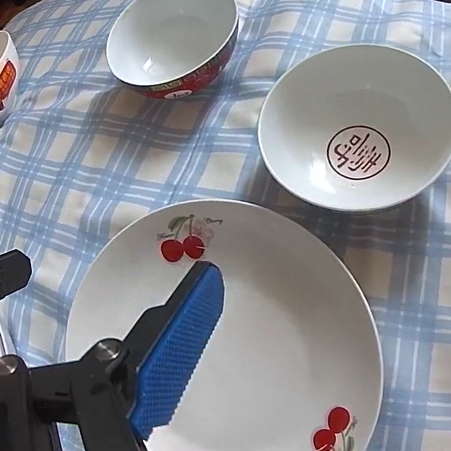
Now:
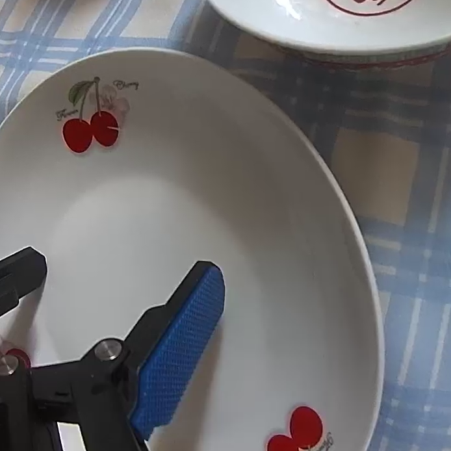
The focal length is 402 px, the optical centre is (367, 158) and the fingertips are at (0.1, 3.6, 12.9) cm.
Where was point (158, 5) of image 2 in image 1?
[222, 167]
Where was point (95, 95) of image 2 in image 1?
[188, 226]
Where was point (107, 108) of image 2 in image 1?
[196, 234]
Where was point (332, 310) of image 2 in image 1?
[350, 345]
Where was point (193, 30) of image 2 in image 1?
[251, 187]
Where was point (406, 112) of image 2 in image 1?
[384, 236]
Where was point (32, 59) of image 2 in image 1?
[118, 192]
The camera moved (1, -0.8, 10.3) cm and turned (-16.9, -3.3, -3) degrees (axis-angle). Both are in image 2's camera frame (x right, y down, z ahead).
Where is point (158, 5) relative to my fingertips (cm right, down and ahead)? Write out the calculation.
Match in image 1: (222, 167)
Lens distortion: too large to triangulate
Depth: about 14.5 cm
Right of the camera: about -8.9 cm
Down from the camera: about -6.5 cm
From the fingertips = (right, down, depth) - fingertips = (-8.9, -6.5, 14.5) - (0.1, 3.6, 12.9) = (-9.0, -10.1, 1.6) cm
Would closing now pinch that exact spot? no
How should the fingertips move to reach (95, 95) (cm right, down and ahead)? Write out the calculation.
Match in image 1: (188, 226)
Lens distortion: too large to triangulate
Depth: about 12.7 cm
Right of the camera: about -10.4 cm
Down from the camera: about -2.4 cm
From the fingertips = (right, down, depth) - fingertips = (-10.4, -2.4, 12.7) - (0.1, 3.6, 12.9) = (-10.5, -6.0, -0.2) cm
Would closing now pinch that exact spot? no
